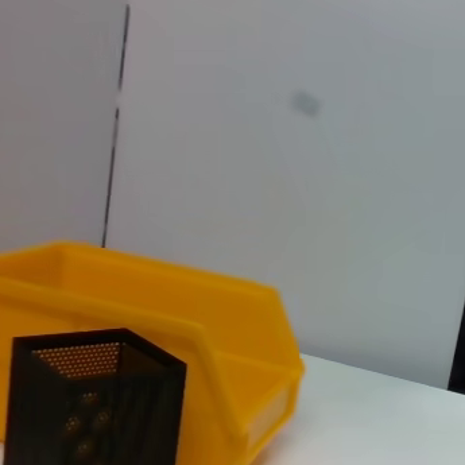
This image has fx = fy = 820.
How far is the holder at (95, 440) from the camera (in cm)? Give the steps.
Physical size ≈ 9.5 cm
Edges: (4, 438), (177, 451)
Apparent size = √((177 - 4)² + (451 - 438)²) = 173 px
Depth = focal length · physical size / apparent size = 820 · 9.5 / 173 = 45.0 cm
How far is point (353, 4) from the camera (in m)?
0.816
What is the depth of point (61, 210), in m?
0.802
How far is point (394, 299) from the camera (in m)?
0.873
